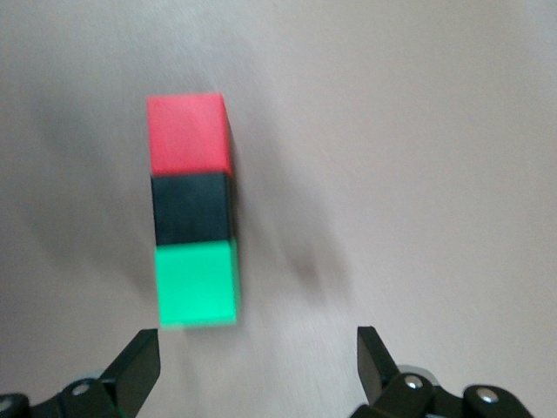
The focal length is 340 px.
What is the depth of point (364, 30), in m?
0.201
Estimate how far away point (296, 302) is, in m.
0.196
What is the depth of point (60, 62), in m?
0.188
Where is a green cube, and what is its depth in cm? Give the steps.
Position in the image: (197, 285)
Edge pixels: (194, 243), (201, 325)
Size in the image = sqrt((201 - 194)^2 + (325 - 243)^2) = 82 px
True size ≈ 3.7 cm
Distance from the camera = focal length * true size / size in the image = 340 * 3.7 / 82 = 15.3 cm
